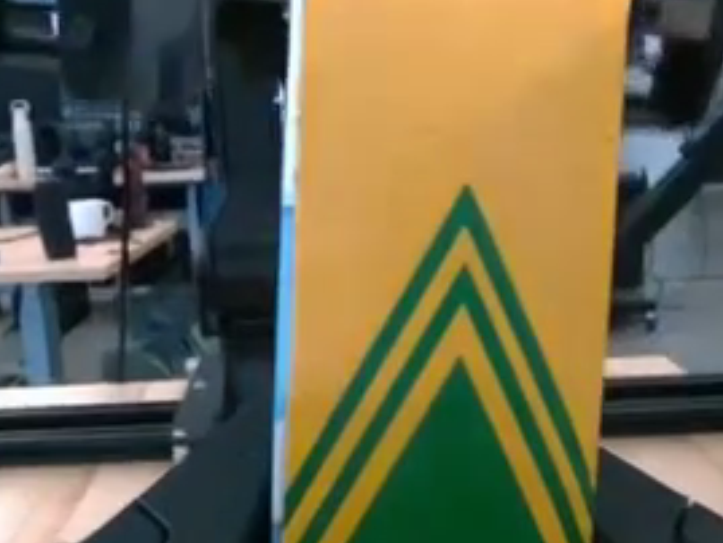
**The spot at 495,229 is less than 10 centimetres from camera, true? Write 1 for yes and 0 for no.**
1

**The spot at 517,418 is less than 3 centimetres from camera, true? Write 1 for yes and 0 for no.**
0

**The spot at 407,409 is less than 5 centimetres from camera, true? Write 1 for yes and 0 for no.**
0

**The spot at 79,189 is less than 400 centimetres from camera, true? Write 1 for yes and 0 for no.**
1

